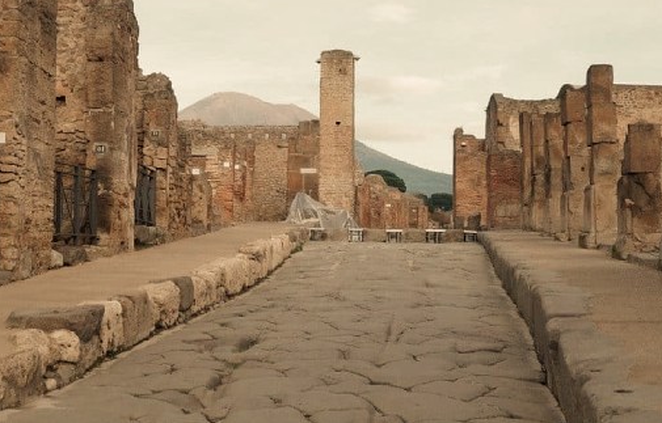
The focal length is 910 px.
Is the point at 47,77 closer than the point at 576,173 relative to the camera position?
Yes

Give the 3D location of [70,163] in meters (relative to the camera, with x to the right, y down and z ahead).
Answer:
(-3.81, -0.71, 13.13)

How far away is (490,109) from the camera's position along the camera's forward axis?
41.2 meters

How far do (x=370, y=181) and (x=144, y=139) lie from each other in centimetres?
2932

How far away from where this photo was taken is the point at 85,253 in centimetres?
1180

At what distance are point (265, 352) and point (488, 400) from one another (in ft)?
6.58

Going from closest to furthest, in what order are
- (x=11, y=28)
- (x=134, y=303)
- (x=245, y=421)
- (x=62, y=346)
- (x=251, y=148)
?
(x=245, y=421), (x=62, y=346), (x=134, y=303), (x=11, y=28), (x=251, y=148)

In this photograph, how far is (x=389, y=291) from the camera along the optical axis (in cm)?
1044

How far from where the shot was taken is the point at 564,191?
56.5 feet

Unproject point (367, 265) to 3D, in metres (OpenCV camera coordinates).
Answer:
(0.57, 0.84, 14.29)

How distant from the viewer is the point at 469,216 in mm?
33713

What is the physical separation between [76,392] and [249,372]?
1.13 metres

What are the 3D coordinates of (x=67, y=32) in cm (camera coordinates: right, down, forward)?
(-407, -277, 1384)

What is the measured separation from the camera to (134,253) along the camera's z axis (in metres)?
13.0

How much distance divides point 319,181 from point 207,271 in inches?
1174

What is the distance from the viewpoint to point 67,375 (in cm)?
540

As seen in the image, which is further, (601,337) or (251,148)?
(251,148)

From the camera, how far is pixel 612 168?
14.4 metres

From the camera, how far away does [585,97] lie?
16.2 meters

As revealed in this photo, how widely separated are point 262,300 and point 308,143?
28.6 m

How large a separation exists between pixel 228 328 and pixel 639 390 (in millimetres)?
4573

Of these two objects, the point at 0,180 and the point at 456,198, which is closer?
the point at 0,180

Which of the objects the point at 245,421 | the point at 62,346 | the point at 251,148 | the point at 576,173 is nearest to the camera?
the point at 245,421
